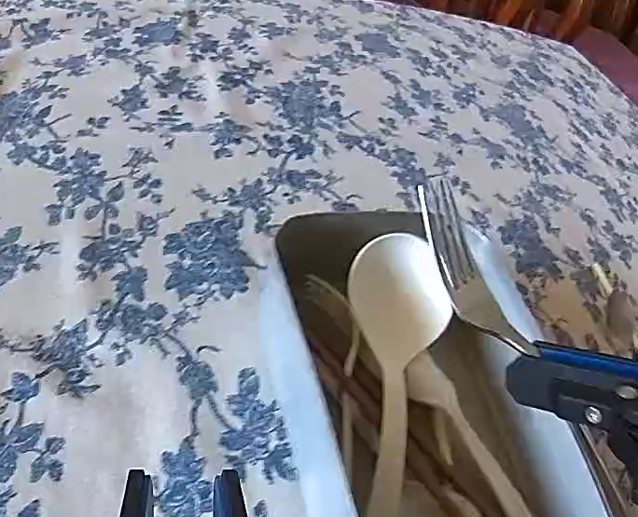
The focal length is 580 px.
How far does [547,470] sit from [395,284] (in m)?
0.120

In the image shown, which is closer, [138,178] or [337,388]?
[337,388]

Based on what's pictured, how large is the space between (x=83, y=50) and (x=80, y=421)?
1.235ft

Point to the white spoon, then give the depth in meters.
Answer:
(400,291), 0.283 meters

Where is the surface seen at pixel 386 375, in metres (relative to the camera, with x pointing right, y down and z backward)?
(0.032, 0.053, -0.259)

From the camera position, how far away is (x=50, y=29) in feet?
1.626

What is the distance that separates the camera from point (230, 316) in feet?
0.970

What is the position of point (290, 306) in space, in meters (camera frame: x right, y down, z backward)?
(-0.012, 0.019, -0.235)

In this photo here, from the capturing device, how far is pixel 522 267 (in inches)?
15.23

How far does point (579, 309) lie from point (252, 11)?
1.491 ft

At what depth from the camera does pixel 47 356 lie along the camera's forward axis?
0.250m

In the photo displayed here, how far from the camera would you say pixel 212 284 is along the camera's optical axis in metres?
0.308

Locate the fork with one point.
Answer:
[461, 263]

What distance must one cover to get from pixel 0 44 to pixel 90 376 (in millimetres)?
393

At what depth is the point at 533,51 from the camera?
2.479 ft

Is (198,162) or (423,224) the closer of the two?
(423,224)

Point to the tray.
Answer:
[298, 233]

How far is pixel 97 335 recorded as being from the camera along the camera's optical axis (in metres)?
0.266

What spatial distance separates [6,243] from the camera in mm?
295

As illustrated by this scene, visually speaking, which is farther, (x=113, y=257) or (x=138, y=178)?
(x=138, y=178)
